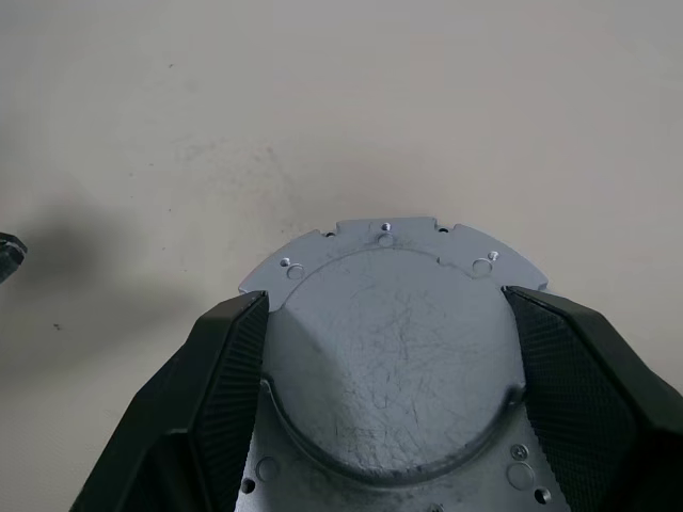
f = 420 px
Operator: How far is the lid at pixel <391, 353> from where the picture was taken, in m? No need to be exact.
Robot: Depth: 0.09 m.
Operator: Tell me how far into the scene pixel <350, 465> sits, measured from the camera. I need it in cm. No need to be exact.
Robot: Its depth is about 8 cm.
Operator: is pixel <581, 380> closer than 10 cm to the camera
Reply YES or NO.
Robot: YES.
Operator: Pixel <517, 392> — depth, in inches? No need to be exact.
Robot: 3 in from the camera.
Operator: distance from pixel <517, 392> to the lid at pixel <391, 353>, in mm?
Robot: Looks like 27 mm.
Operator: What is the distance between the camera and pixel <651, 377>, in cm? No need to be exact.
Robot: 6 cm, roughly.
